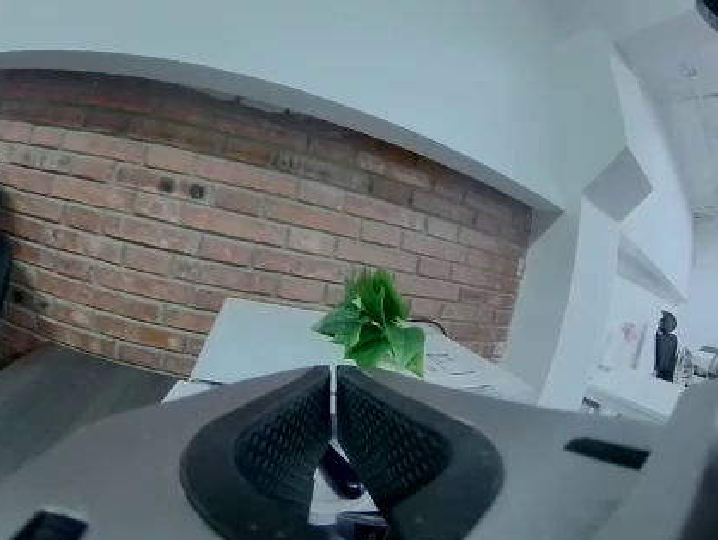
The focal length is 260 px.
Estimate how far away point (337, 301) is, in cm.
63.4
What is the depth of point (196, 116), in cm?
52.3
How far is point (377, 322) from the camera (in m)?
0.323
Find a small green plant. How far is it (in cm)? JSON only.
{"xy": [373, 329], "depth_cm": 32.2}
